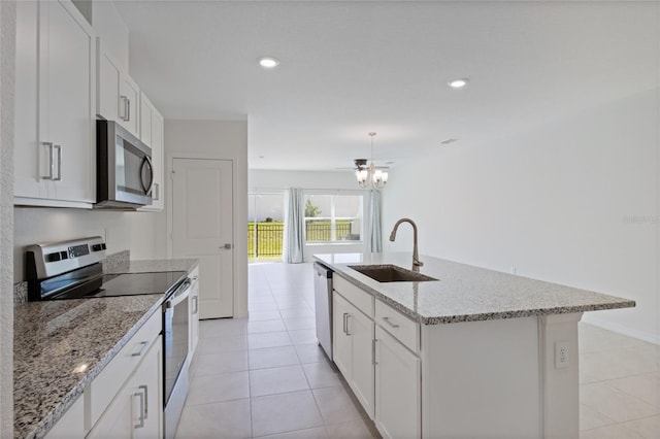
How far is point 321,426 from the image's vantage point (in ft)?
6.58

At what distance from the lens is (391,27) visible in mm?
2242

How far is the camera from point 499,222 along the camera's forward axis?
5348 millimetres

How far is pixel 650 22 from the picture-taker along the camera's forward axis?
2.22 metres

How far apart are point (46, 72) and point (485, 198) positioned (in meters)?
5.72

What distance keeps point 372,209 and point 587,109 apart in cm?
599

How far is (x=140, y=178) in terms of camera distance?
2094mm

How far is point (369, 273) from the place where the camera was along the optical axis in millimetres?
2654

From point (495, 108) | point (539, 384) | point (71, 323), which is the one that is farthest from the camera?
point (495, 108)

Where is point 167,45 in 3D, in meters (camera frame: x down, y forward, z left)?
(-1.25, 2.46, 1.17)

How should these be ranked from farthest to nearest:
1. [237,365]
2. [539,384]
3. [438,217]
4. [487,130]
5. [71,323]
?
[438,217] > [487,130] > [237,365] > [539,384] > [71,323]

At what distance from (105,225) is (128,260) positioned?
50 cm

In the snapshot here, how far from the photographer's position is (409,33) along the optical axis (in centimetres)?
232

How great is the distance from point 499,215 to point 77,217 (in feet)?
17.4

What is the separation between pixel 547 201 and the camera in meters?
4.50

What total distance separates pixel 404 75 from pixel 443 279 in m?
1.91

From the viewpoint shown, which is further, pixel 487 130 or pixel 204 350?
pixel 487 130

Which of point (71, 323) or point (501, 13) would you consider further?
point (501, 13)

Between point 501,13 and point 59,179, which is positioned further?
point 501,13

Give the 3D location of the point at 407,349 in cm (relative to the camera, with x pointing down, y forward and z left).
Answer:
(55, 146, -33)

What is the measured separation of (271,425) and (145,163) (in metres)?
1.78

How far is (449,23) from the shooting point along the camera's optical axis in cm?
220

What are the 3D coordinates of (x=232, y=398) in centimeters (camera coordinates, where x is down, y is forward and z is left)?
(121, 232, 66)
